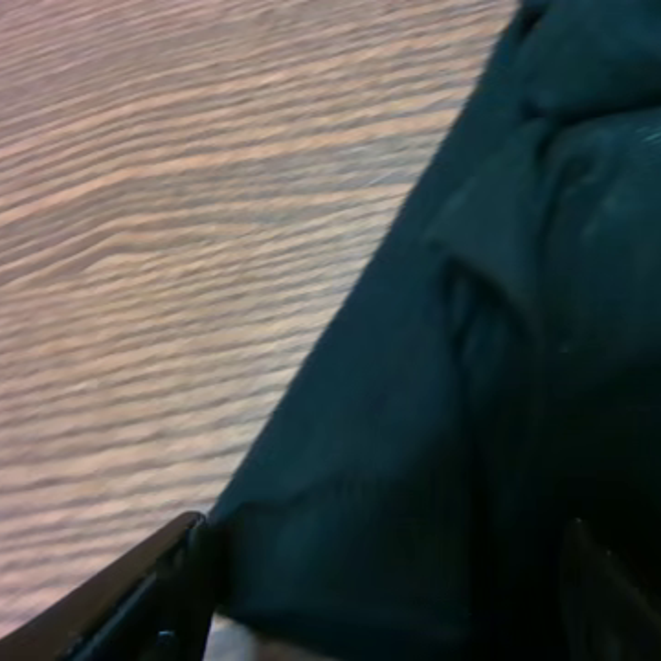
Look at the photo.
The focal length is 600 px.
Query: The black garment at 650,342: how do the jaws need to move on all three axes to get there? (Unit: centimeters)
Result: Move 4.1cm to the right, 3.1cm up and 1.1cm forward.
